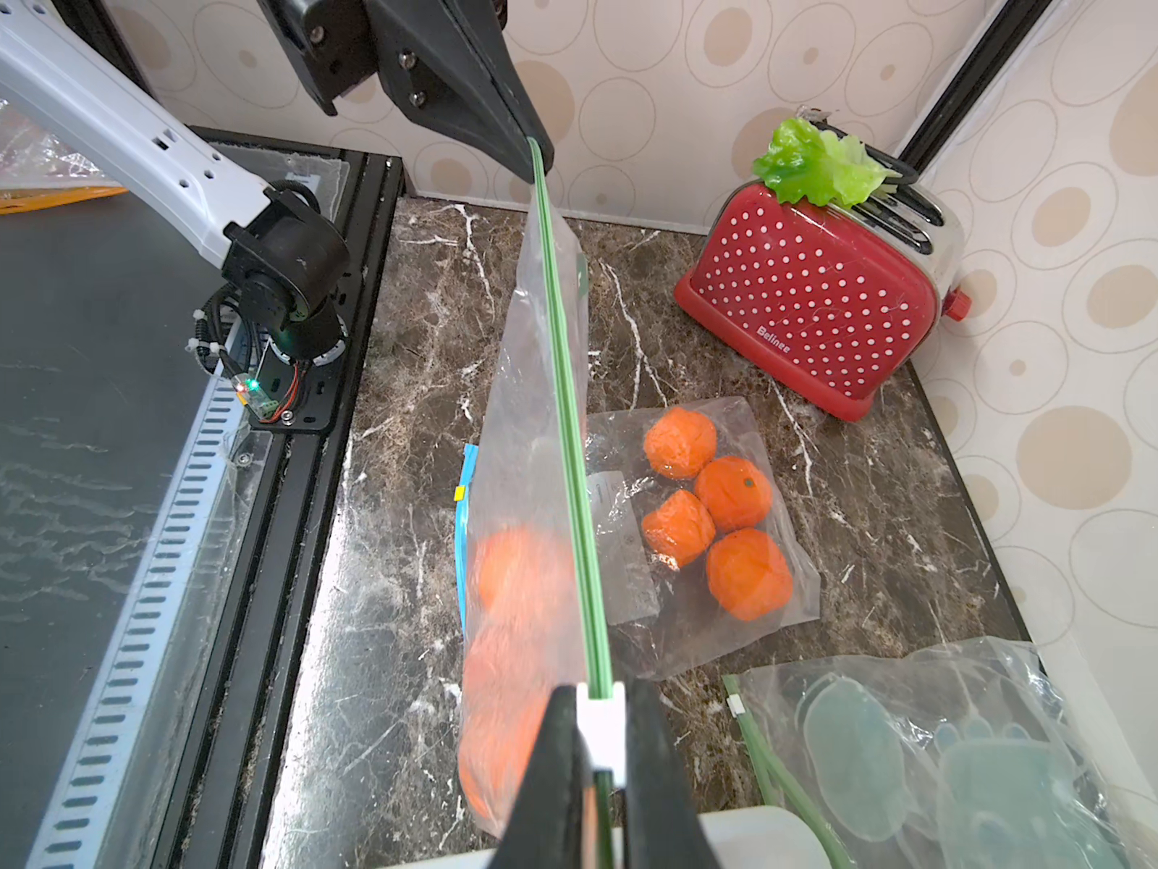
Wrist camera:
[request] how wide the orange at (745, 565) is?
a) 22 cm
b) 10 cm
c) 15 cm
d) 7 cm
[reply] d
